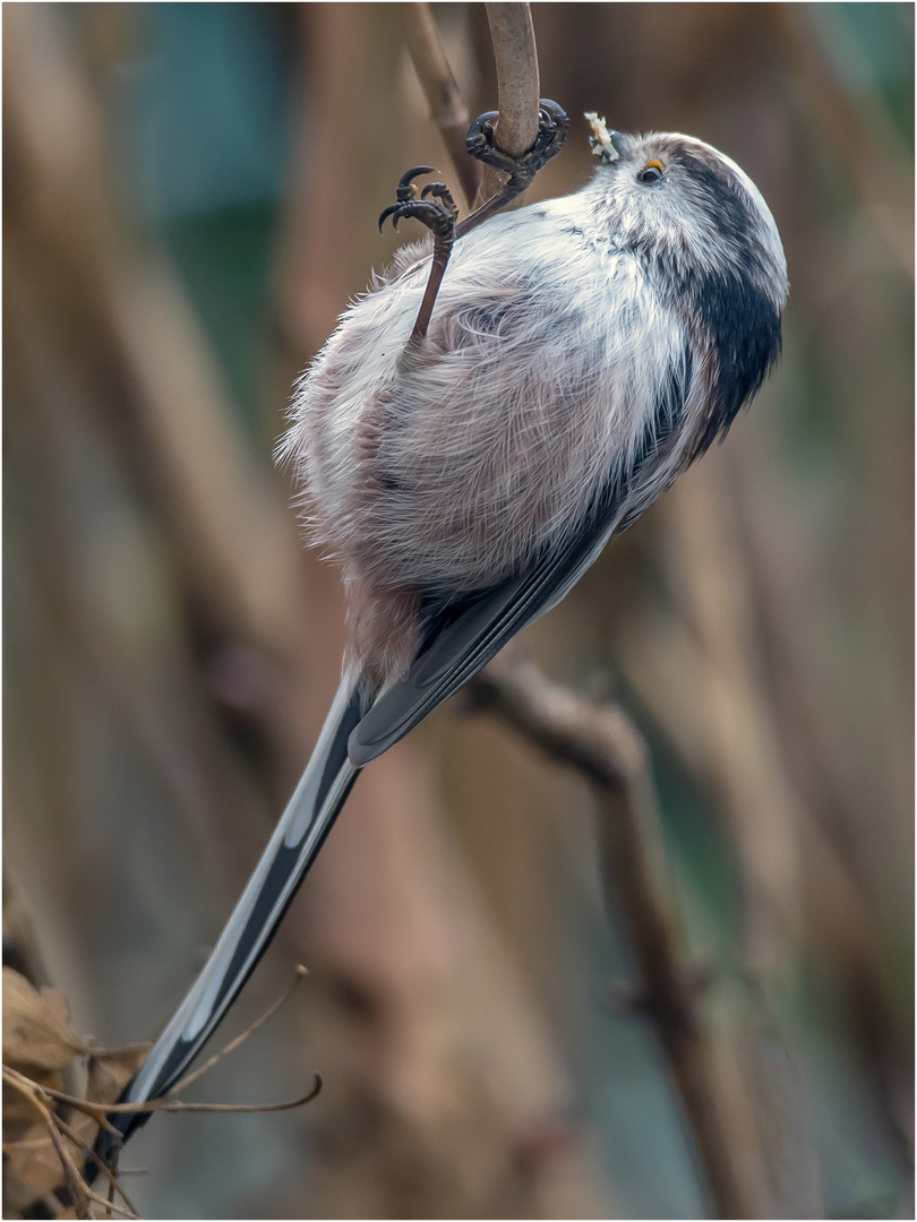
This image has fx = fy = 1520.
Input: From this vantage point, how far off is the twig seen at (243, 1035)?
[1] 14.9 inches [2] 31.7 inches [3] 7.0 inches [4] 67.1 inches
Output: [3]
